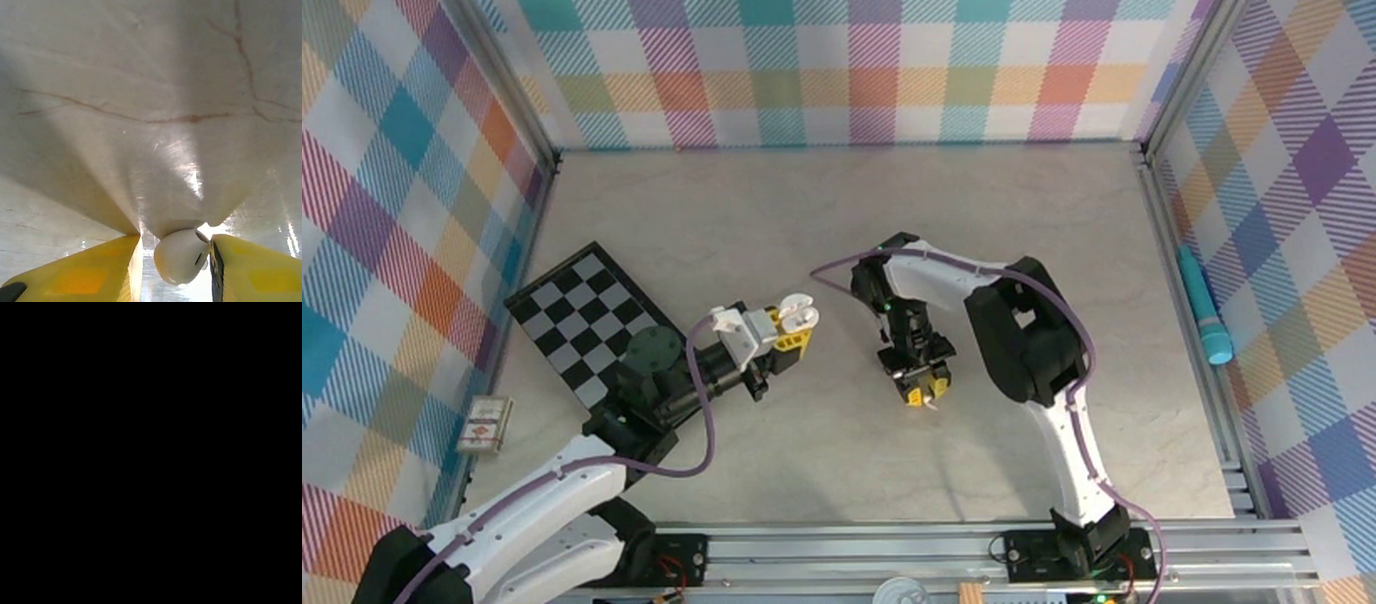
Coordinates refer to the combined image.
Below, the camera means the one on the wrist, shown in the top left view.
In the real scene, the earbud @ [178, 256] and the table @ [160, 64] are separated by 6.2 cm, point to point.
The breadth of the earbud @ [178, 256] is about 1.7 cm.
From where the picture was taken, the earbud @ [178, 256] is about 8.3 cm away.
